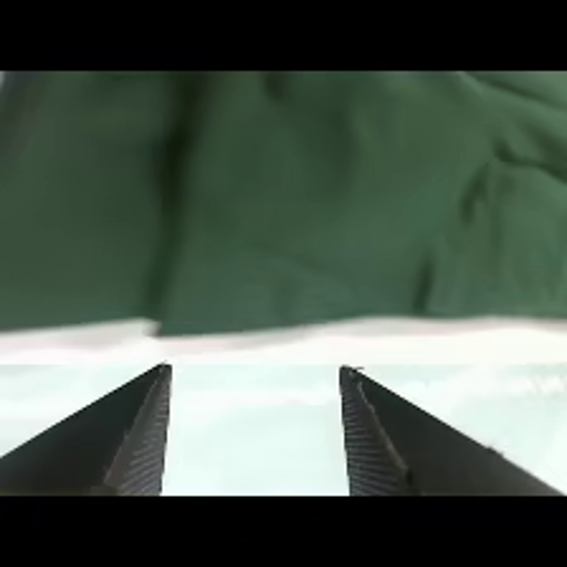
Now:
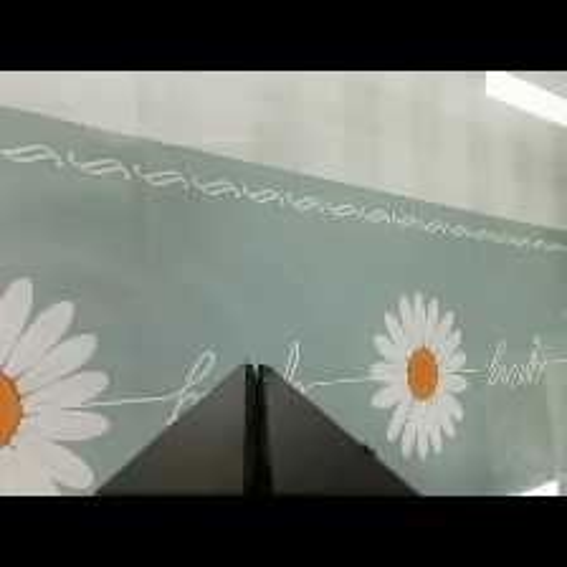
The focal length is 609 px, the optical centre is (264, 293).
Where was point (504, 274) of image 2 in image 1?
out of view
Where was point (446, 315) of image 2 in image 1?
out of view
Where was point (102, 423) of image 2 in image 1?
out of view
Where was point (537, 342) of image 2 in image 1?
out of view
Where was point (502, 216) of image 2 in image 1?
out of view
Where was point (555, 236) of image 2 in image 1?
out of view
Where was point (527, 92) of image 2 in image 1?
out of view
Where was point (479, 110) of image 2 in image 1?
out of view
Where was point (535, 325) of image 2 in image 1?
out of view
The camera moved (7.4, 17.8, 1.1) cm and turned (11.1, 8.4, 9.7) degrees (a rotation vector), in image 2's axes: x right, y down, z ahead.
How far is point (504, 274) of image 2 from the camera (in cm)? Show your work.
Match in image 1: out of view, so can't triangulate
Depth ≈ 54.2 cm
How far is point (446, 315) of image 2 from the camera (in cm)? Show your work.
Match in image 1: out of view, so can't triangulate
Depth ≈ 47.9 cm
